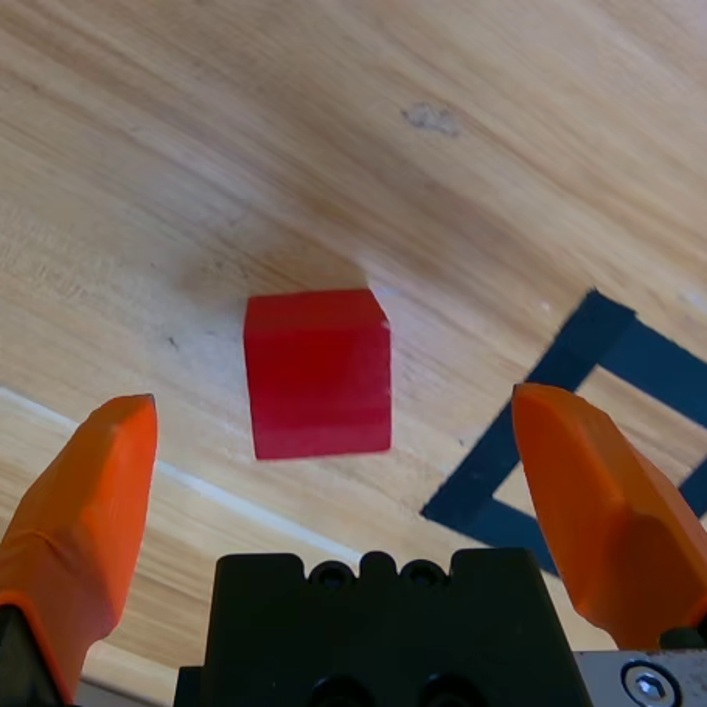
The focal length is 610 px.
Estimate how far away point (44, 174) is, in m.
0.185
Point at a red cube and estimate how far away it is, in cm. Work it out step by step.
Position in the image: (317, 375)
Edge pixels: (247, 379), (390, 369)
Size in pixels = √((390 - 247)² + (379 - 369)²) = 143 px
Physical size ≈ 3.9 cm
Depth = focal length × physical size / size in pixels = 610 × 3.9 / 143 = 16.6 cm
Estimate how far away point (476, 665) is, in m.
0.063
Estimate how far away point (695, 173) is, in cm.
19.1
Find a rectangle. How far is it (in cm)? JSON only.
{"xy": [644, 359], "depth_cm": 21.5}
